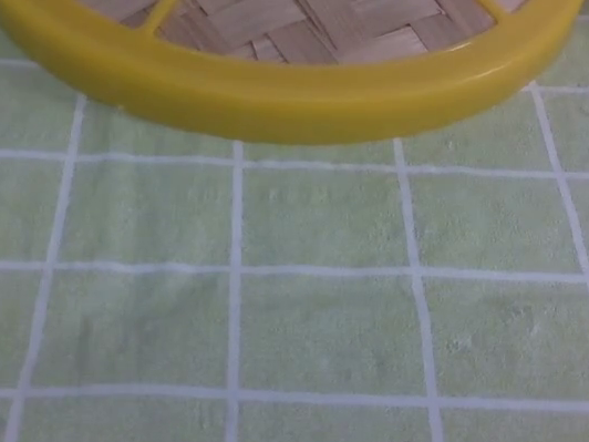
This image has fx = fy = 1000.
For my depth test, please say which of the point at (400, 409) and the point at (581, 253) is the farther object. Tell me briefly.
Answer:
The point at (581, 253) is farther.
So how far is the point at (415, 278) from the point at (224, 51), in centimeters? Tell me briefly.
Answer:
That's roughly 8.6 centimeters.
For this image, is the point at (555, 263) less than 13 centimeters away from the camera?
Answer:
No.
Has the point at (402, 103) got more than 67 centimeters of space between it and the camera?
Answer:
No.
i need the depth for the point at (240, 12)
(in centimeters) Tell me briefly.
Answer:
It's roughly 29.6 centimeters from the lens.
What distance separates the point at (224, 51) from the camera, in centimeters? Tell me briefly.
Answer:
It's about 28.9 centimeters away.
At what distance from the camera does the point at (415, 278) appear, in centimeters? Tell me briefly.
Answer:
Estimated at 26.7 centimeters.
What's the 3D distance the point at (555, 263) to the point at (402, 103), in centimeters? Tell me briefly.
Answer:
About 6.3 centimeters, straight-line.
